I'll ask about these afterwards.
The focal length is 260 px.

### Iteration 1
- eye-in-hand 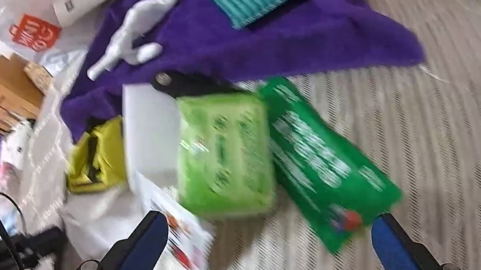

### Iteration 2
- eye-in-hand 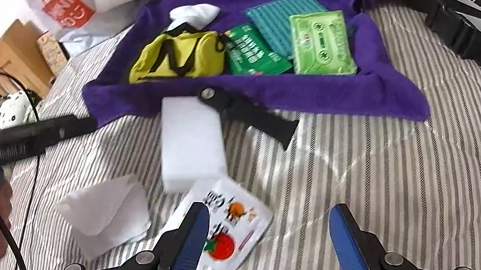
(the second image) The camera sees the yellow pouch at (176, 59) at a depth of 262 mm.
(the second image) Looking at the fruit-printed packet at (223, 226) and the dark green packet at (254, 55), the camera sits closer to the fruit-printed packet.
